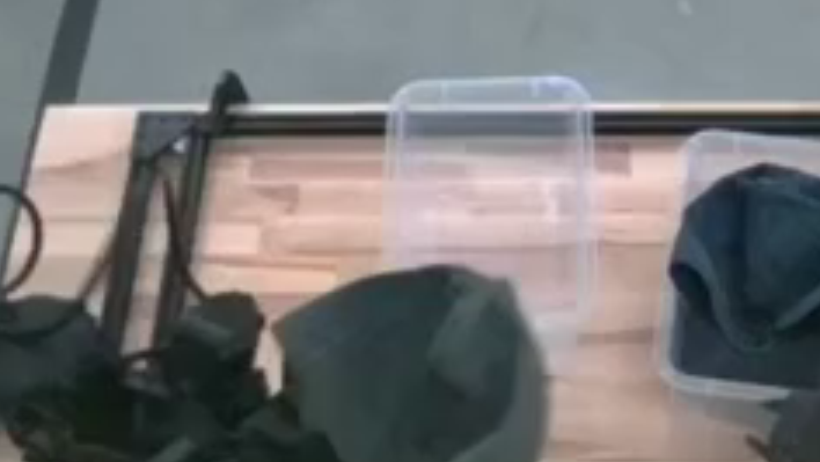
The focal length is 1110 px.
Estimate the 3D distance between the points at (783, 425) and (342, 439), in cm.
28.4
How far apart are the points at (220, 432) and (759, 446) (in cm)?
39.1
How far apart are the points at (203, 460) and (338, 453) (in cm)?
7.5
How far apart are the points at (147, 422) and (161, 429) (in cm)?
1.1
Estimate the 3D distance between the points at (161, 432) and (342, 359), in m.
0.126
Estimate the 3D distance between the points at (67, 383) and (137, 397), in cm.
5.1
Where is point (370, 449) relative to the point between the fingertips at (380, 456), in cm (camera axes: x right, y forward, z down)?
-0.5, -0.3, -0.4
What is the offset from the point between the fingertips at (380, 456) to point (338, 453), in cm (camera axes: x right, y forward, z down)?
-2.3, -0.4, -0.3
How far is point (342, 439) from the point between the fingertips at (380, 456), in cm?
2.4
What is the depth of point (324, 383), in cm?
72.0
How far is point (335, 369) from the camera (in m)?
0.734
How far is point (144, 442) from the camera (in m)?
0.658
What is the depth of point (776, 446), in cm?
72.1
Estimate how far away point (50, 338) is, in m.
0.605
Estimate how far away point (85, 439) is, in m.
0.677
